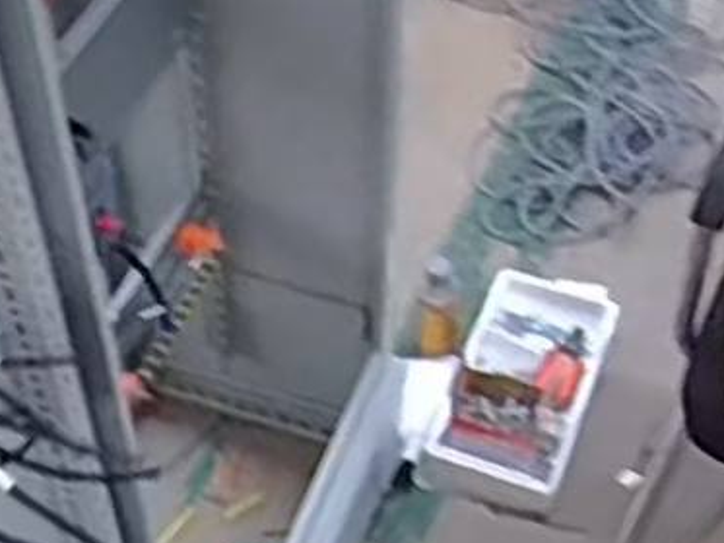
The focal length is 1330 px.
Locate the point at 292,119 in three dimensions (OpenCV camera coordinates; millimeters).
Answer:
(-71, -154, 1349)

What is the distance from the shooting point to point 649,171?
6.481 ft

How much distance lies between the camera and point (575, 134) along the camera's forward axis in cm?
202.2

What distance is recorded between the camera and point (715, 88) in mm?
2114

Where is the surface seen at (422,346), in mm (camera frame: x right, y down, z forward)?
(78, 96, 1716)

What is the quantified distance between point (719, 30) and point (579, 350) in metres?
0.784

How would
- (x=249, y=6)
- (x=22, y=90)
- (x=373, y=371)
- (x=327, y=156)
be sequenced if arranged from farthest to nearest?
(x=373, y=371) > (x=327, y=156) > (x=249, y=6) > (x=22, y=90)

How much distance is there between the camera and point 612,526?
1.639m

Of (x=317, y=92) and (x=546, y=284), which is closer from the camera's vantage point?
(x=317, y=92)

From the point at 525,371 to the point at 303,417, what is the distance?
11.51 inches

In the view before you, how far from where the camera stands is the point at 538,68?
209.5cm

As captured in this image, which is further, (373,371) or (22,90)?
(373,371)

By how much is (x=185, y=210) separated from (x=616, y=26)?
3.367ft

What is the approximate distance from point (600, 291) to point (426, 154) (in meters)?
0.315

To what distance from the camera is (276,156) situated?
1.391m

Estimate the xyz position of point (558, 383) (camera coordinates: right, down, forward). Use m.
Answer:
(0.253, 0.144, 1.715)

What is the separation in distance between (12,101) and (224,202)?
2.967 feet

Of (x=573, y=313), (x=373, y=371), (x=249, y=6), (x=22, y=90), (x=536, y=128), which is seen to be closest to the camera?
(x=22, y=90)

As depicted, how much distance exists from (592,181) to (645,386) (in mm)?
368

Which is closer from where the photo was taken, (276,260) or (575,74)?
(276,260)

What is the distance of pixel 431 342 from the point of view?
171.7cm

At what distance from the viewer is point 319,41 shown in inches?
49.69

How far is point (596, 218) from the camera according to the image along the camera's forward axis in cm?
188.9
